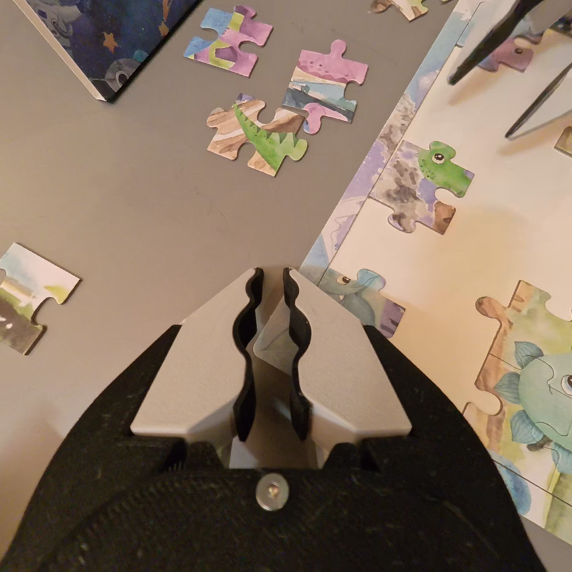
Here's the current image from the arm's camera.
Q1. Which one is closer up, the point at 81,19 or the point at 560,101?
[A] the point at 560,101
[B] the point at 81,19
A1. [A]

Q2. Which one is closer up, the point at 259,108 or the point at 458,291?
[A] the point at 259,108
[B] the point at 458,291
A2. [B]

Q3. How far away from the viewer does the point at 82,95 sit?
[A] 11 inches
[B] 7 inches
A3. [B]

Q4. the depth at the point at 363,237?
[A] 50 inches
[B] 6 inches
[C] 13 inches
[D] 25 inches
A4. [B]

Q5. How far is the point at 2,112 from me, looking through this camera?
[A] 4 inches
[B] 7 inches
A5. [B]

